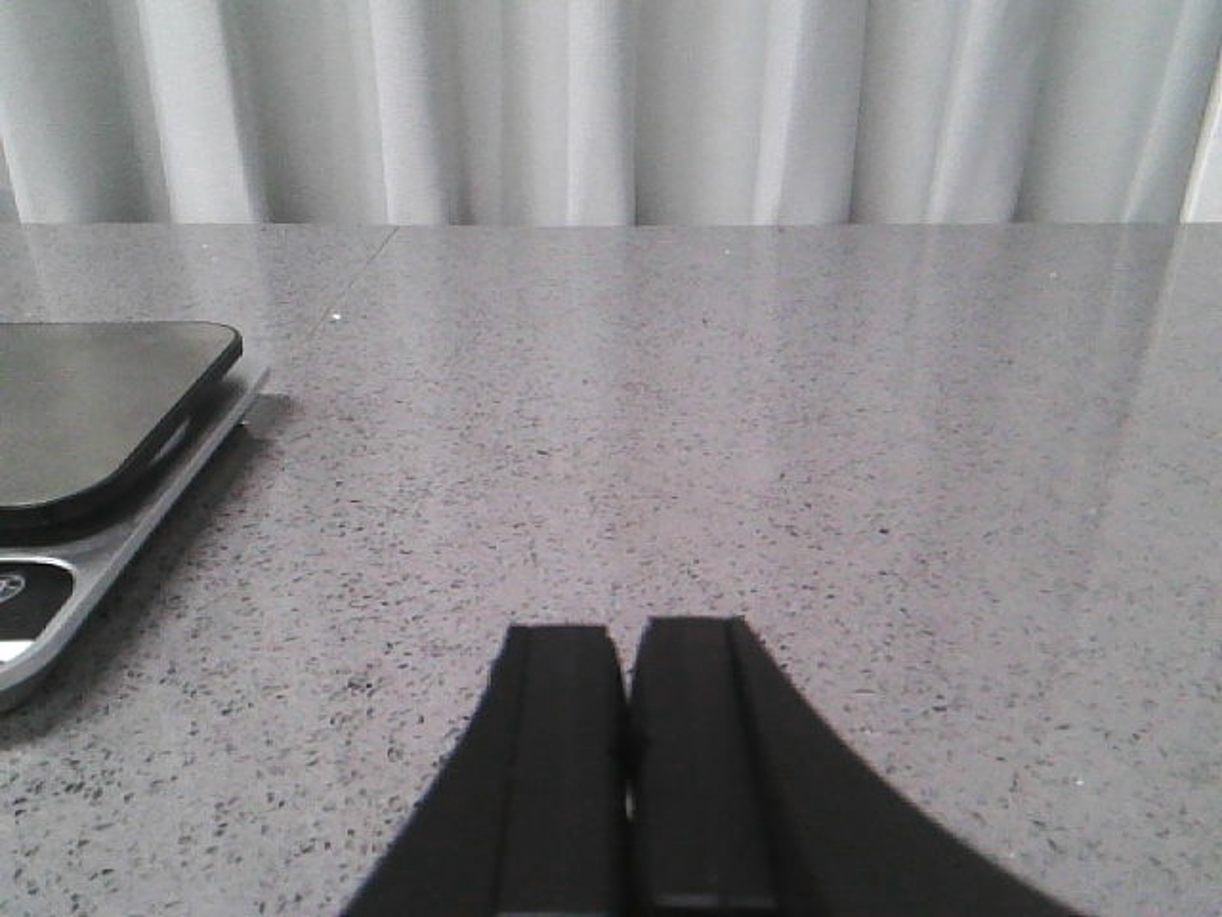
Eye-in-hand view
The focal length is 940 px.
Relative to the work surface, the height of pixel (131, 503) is 2 cm.
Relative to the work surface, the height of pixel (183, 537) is 0 cm.
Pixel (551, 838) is 10 cm above the work surface.
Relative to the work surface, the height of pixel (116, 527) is 2 cm.
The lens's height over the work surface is 16 cm.
